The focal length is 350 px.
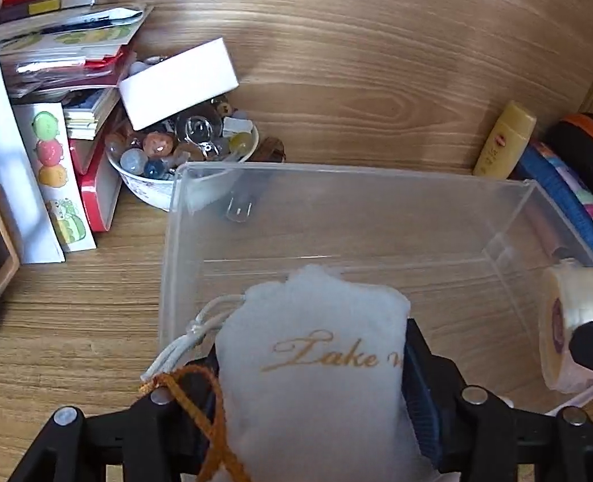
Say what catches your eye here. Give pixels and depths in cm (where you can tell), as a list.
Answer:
- clear plastic bin (351,236)
- white drawstring pouch (317,407): 7.5 cm
- small clip (240,208): 20.6 cm
- tub (465,289): 24.2 cm

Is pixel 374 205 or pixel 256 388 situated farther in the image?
pixel 374 205

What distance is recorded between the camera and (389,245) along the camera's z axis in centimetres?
24.9

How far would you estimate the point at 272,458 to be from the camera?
0.225 ft

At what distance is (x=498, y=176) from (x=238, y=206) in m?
0.290

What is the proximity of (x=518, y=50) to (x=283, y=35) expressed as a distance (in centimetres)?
24.6

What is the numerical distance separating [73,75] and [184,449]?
17.4cm

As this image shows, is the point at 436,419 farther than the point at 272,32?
No

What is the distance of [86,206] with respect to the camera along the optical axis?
0.190 meters

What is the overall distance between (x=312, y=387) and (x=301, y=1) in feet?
0.868

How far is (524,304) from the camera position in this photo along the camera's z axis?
0.236 m

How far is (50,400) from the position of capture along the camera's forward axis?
141mm

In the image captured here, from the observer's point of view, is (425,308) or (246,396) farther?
(425,308)

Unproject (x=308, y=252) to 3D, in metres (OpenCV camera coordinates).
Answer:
(0.008, 0.008, 0.241)

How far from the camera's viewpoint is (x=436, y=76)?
0.289 meters

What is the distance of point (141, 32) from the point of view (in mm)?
216

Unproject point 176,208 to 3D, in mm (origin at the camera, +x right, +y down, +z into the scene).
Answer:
(-55, -14, 152)

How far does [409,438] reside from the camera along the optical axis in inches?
3.20
